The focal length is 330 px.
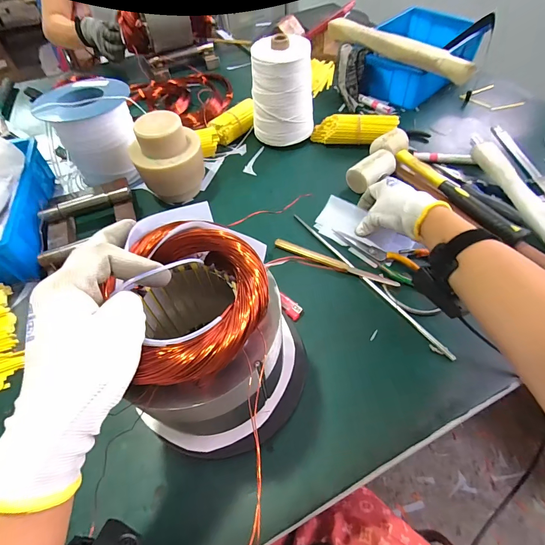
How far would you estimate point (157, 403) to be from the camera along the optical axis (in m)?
0.24

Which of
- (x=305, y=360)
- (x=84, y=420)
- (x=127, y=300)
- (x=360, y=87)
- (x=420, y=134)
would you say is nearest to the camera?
(x=84, y=420)

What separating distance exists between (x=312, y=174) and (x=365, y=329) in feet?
1.04

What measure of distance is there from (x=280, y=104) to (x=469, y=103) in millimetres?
443

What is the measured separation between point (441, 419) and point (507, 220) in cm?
29.9

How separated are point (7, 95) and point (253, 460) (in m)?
1.07

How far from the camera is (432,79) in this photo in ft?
2.19

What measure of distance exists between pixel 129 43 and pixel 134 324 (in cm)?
87.2

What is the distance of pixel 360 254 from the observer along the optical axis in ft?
1.60

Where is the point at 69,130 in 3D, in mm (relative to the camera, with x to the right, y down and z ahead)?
(-324, -226, 524)

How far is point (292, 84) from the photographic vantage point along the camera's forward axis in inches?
22.07

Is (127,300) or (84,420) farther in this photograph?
(127,300)

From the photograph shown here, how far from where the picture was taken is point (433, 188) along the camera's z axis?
52.8cm

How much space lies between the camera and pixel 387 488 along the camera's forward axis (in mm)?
943

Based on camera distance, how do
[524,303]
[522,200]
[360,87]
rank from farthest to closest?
[360,87] → [522,200] → [524,303]

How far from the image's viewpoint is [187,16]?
2.618 feet

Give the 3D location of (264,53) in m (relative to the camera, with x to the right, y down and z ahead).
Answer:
(-0.014, -0.362, 0.543)

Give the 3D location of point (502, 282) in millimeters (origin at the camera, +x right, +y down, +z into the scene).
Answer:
(201, 9, 286)

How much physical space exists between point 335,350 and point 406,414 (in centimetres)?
10.1

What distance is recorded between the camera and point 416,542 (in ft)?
1.38

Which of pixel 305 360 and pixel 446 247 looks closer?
pixel 446 247

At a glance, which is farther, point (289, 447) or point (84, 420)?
point (289, 447)

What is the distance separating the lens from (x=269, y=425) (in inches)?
13.83
